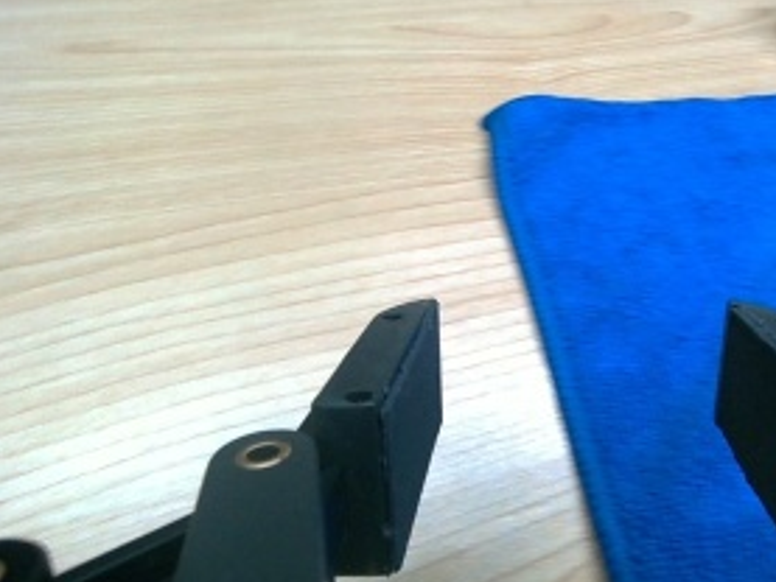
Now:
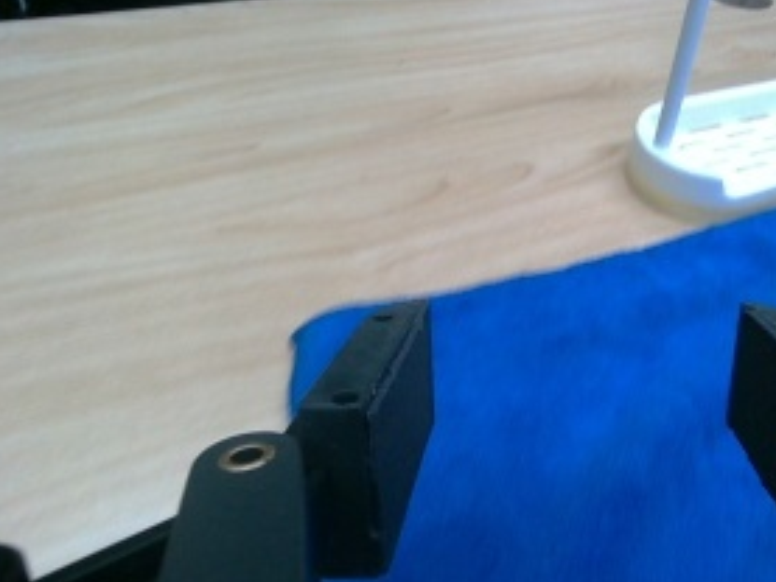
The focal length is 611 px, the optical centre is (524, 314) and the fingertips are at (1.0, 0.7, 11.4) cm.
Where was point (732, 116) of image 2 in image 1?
out of view
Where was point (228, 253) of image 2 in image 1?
[408, 46]
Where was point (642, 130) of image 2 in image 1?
out of view
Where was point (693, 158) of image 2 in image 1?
out of view
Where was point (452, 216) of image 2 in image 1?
[617, 46]
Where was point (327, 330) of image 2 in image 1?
[522, 114]
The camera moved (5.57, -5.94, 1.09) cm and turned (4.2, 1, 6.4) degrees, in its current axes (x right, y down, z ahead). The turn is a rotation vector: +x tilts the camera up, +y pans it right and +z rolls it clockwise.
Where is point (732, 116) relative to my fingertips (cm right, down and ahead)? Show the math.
Match in image 1: out of view, so can't triangulate
Estimated depth ≈ 31.3 cm
Right of the camera = (x − centre x) × depth ÷ focal length = (732 − 524) × 31.3 ÷ 611 = 10.7 cm
Down from the camera = (y − centre y) × depth ÷ focal length = (116 − 314) × 31.3 ÷ 611 = -10.1 cm
Offset = (right, down, depth) − fingertips = (10.7, -10.1, 31.3) − (1.0, 0.7, 11.4) = (9.7, -10.8, 19.9) cm
Between the fingers? no
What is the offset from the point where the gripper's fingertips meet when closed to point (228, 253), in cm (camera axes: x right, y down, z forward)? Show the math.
Match in image 1: (408, 46)
Lens distortion: small
With the camera's turn undone = (408, 46) rotated by (-4.2, -1, -6.4) degrees = (374, 111)
Parallax in x = 374 − 228 = 146 px
Pixels from centre = 374 − 524 = -150 px
Depth = (focal length × move right − pixels from centre × move ahead) ÷ parallax = (611 × 5.57 − (-150) × 1.09) ÷ 146 = (3403.27 − (-163.5)) ÷ 146 = 3566.77 ÷ 146 = 24.4 cm
Right of the camera = (x − centre x) × depth ÷ focal length = (228 − 524) × 24.4 ÷ 611 = -11.8 cm
Down from the camera = (y − centre y) × depth ÷ focal length = (253 − 314) × 24.4 ÷ 611 = -2.4 cm
Offset = (right, down, depth) − fingertips = (-11.8, -2.4, 24.4) − (1.0, 0.7, 11.4) = (-12.8, -3.1, 13.0) cm
Between the fingers? no
